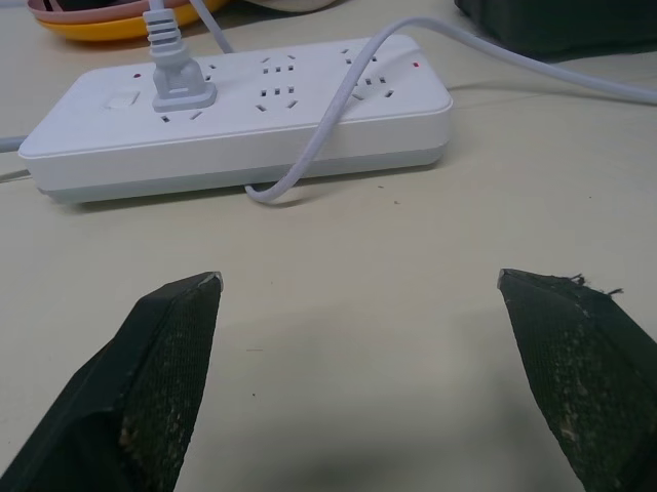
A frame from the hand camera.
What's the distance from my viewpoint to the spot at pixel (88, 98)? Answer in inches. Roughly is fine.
Its depth is about 8 inches.
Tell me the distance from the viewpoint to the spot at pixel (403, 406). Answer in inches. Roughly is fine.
Looks like 4 inches.
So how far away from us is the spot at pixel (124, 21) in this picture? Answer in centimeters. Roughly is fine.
The spot at pixel (124, 21) sits about 35 centimeters away.
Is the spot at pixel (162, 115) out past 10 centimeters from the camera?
Yes
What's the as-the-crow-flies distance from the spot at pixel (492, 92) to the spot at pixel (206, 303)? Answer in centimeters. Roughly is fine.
Looks like 23 centimeters.
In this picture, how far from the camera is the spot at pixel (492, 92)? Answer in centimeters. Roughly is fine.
It's roughly 25 centimeters from the lens.
